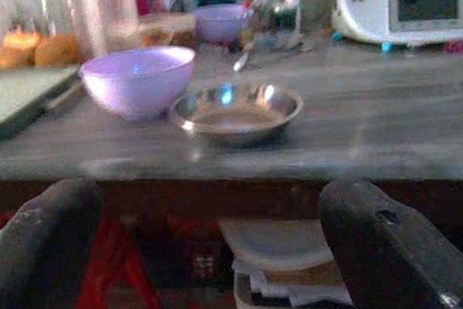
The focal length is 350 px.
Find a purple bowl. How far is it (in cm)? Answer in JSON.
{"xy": [226, 22], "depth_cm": 71.0}
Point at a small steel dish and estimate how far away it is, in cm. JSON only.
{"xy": [229, 115], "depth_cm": 38.9}
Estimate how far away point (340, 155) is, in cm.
31.3
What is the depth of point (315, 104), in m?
0.41
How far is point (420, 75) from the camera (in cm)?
48.8
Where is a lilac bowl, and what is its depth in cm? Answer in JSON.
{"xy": [140, 85], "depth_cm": 38.1}
